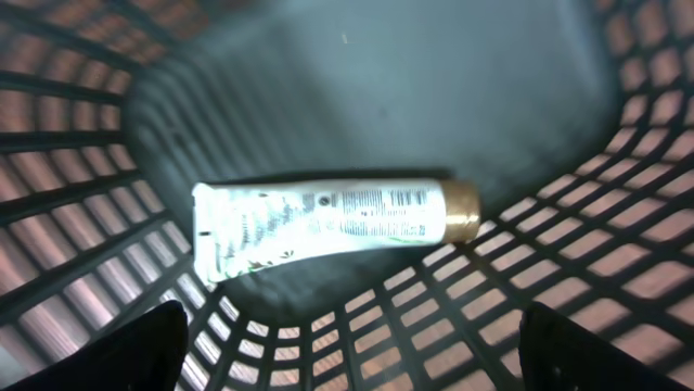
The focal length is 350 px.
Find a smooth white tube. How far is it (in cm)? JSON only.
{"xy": [326, 222], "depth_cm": 25.1}
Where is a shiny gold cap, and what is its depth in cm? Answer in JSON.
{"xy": [461, 210], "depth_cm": 25.1}
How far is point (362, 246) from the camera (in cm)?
26.8
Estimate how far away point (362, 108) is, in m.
0.279
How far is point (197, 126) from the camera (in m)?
0.269
